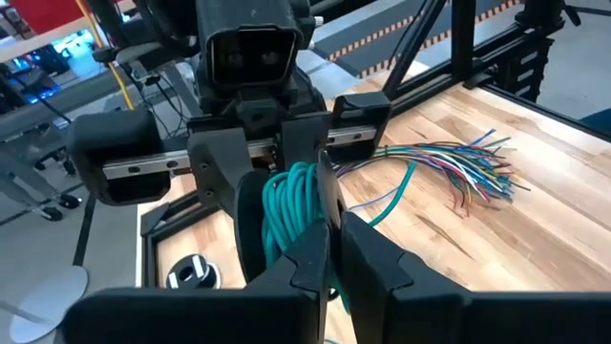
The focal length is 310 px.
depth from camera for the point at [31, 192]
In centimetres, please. 211.2 cm
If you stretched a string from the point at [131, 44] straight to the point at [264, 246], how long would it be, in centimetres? 82.1 cm
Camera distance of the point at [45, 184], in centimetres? 206.7 cm
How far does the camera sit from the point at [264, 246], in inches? 4.8 in
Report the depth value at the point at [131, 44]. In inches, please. 29.3 in
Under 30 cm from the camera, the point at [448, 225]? no
